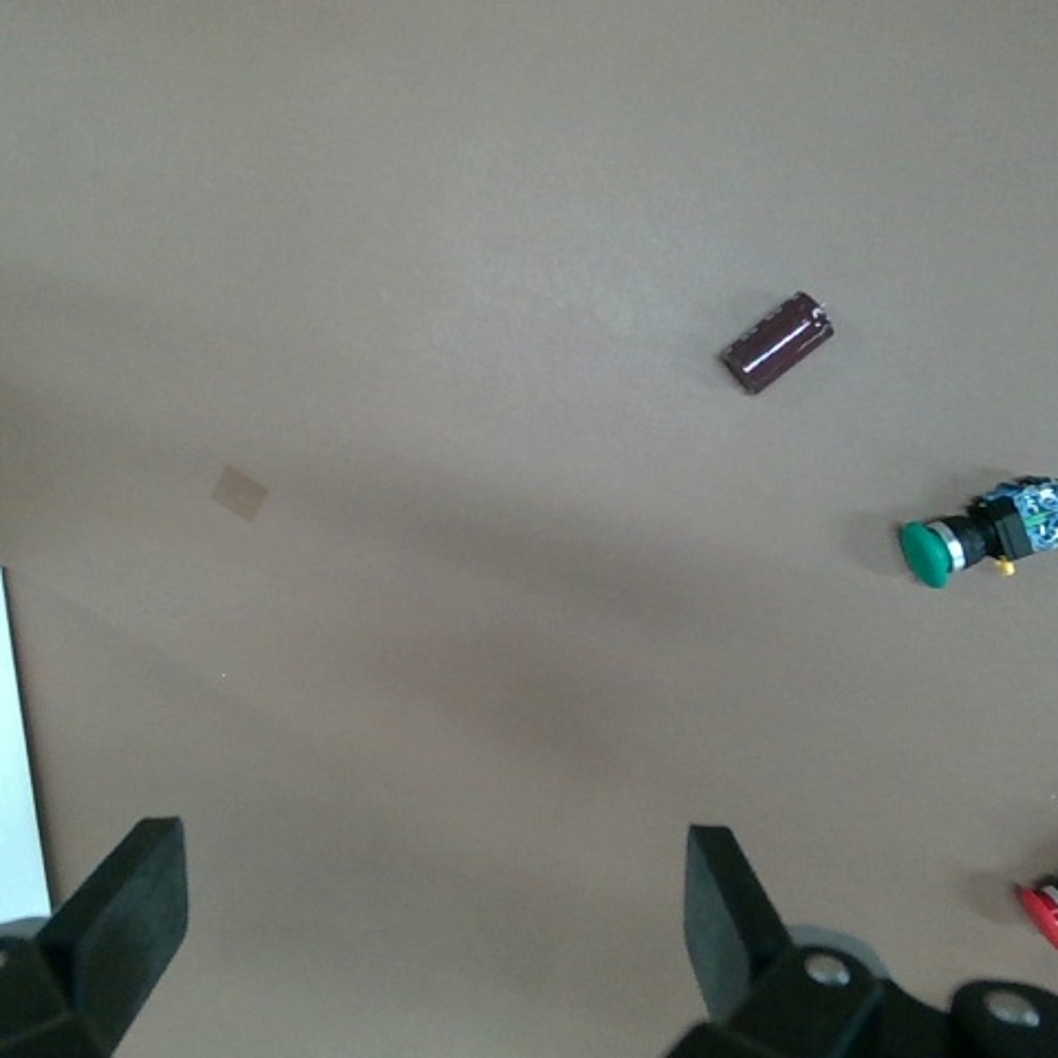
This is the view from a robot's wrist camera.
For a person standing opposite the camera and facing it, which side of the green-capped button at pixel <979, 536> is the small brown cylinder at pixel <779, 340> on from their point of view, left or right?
Right.

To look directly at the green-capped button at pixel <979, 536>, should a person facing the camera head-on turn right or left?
Left.

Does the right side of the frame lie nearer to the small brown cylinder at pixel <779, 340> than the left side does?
Yes.

